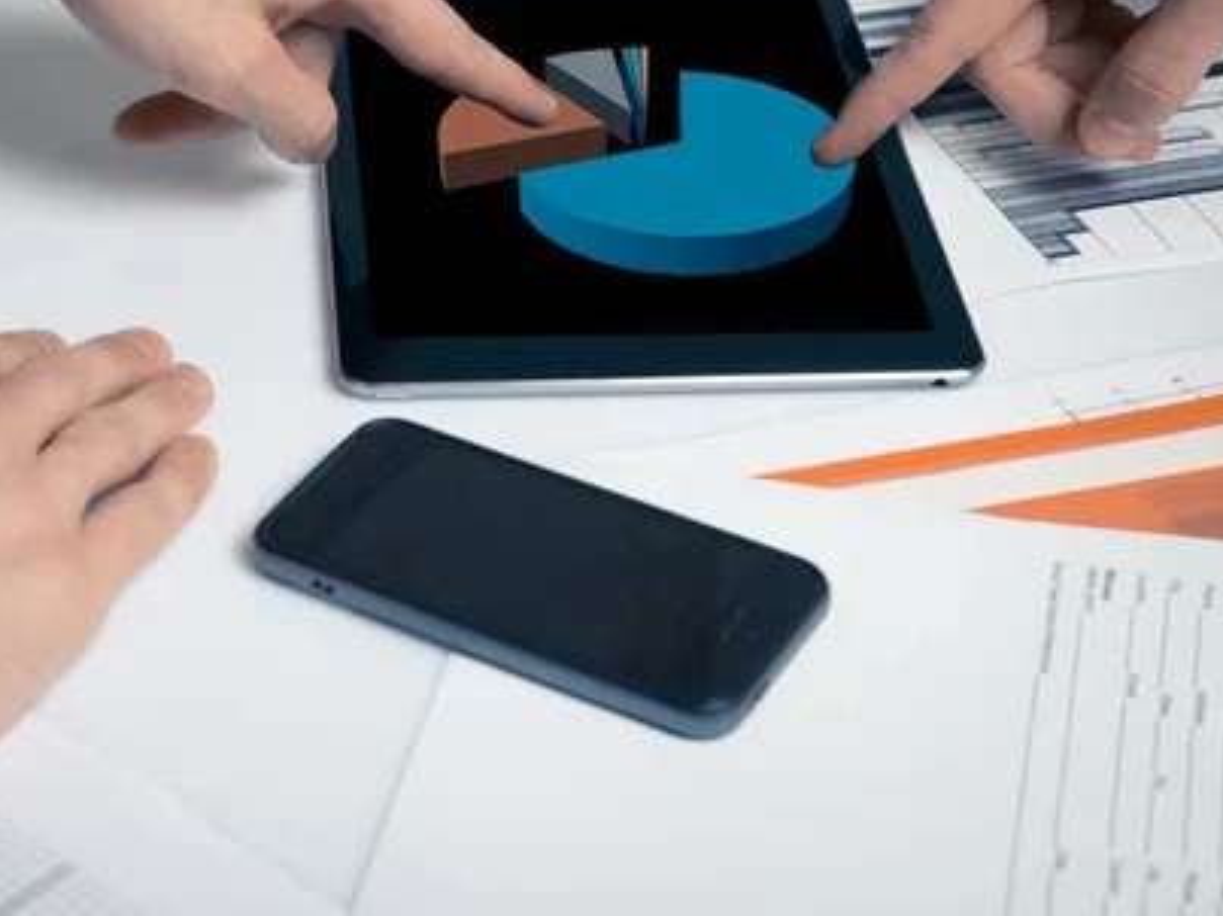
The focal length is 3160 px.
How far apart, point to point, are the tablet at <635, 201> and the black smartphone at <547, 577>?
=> I'd say 12.1 cm.
